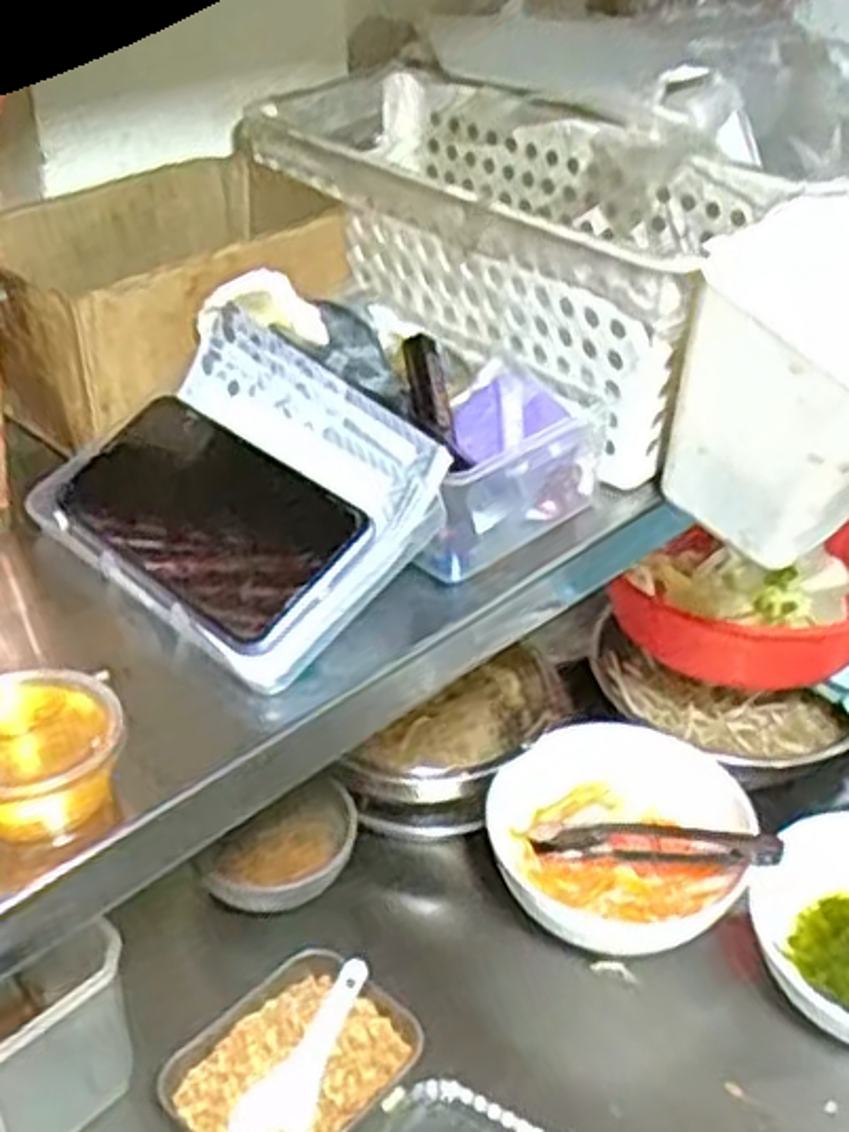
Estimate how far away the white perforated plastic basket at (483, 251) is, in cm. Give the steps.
Opposite edges: (242, 117), (685, 340)
Physical size ≈ 26.1 cm
Size in pixels = √((685 - 242)² + (340 - 117)²) = 496 px
Focal length ≈ 1260 px
Distance from the camera = focal length × physical size / size in pixels = 1260 × 26.1 / 496 = 66.3 cm
